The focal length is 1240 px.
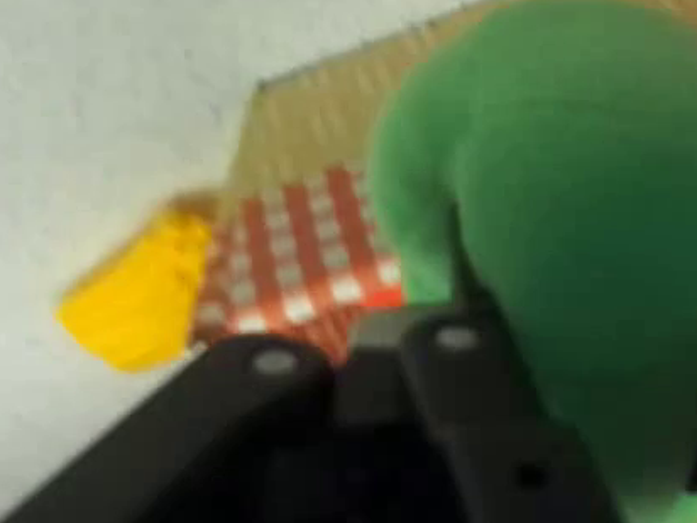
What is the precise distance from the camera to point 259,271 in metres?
0.270

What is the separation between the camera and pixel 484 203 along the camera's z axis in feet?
0.459

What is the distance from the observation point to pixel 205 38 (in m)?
0.324

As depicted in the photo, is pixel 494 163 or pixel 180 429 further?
pixel 494 163

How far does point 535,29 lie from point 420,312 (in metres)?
0.038

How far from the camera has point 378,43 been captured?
336 mm

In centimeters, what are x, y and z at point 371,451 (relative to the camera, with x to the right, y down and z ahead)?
(0.2, 1.8, 12.2)

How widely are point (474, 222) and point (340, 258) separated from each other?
4.88 inches

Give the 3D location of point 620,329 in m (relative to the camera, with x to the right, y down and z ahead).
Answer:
(0.029, 0.007, 0.136)

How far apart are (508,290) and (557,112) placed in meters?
0.021

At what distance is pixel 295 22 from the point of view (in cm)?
32.7

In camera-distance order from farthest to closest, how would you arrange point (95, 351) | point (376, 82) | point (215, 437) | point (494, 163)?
point (95, 351) > point (376, 82) > point (494, 163) > point (215, 437)

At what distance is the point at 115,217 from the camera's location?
36.2cm

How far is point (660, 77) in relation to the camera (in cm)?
14.1

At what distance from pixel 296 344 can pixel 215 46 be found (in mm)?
213

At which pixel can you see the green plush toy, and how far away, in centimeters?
(640,183), 13.7 centimeters

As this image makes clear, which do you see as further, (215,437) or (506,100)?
(506,100)

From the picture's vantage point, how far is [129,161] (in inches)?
13.71
